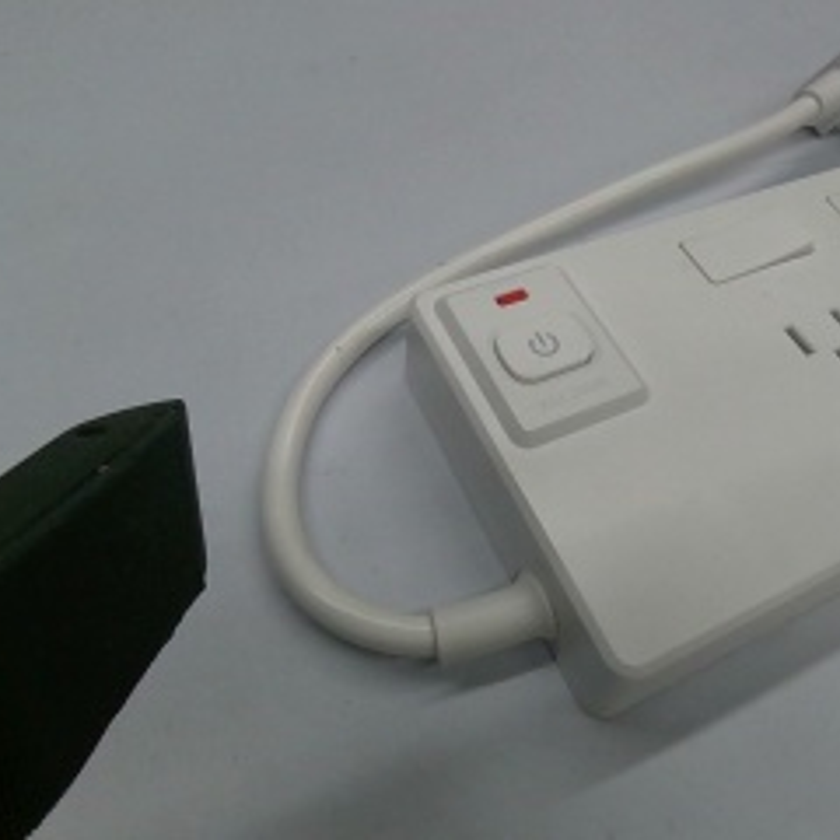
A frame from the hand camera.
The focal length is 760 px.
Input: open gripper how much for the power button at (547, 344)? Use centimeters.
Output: Around 1.9 centimeters, I'd say.
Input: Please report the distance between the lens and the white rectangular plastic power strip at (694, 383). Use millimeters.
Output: The camera is 150 millimeters from the white rectangular plastic power strip at (694, 383).
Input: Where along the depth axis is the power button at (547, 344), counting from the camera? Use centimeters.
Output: That's 14.8 centimeters.
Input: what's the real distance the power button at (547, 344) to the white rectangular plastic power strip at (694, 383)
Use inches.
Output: About 1.2 inches.
